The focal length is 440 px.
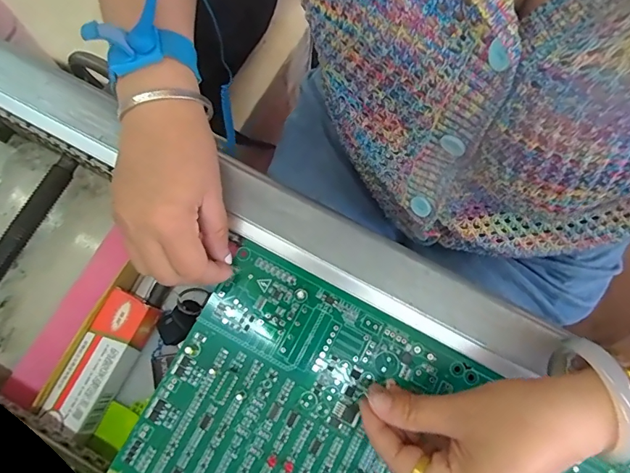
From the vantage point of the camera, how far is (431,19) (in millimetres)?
224

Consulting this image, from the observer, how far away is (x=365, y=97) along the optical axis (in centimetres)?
29.5

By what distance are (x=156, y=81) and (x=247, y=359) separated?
0.613 ft

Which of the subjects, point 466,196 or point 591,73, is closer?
point 591,73

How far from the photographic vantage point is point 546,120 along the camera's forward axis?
219 mm

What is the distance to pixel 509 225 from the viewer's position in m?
0.356

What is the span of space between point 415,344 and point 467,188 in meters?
0.122

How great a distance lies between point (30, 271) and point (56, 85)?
0.181 m

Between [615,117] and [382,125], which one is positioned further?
[382,125]

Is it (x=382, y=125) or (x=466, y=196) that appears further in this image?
(x=466, y=196)

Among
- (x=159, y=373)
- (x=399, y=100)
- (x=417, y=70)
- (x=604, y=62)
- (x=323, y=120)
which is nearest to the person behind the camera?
(x=604, y=62)

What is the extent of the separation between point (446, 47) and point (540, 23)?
0.144 feet

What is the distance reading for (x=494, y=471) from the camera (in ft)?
0.697

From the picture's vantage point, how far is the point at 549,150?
0.767 feet

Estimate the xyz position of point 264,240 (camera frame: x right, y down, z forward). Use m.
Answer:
(-0.037, 0.003, 0.317)

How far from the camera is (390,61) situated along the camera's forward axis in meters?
0.258

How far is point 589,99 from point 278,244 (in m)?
0.202

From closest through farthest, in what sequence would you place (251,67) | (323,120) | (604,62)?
(604,62), (323,120), (251,67)

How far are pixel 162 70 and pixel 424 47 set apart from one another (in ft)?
0.498

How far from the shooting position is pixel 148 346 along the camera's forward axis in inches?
14.64

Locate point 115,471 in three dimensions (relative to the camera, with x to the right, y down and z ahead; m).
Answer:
(-0.129, 0.152, 0.283)

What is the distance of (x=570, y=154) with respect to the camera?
0.230 metres

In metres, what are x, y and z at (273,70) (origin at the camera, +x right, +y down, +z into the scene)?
(-0.056, -0.226, 0.593)
